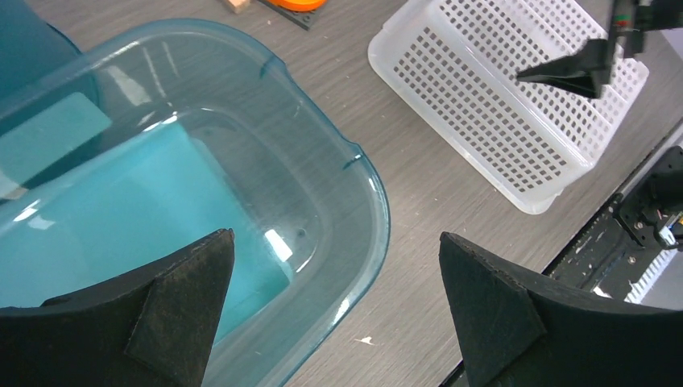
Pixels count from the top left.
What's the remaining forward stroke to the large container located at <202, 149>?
The large container located at <202, 149>: 0.158 metres.

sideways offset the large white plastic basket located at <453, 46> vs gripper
It's 0.133 metres right.

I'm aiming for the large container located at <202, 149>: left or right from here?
Left!

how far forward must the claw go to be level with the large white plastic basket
About 0.309 metres.

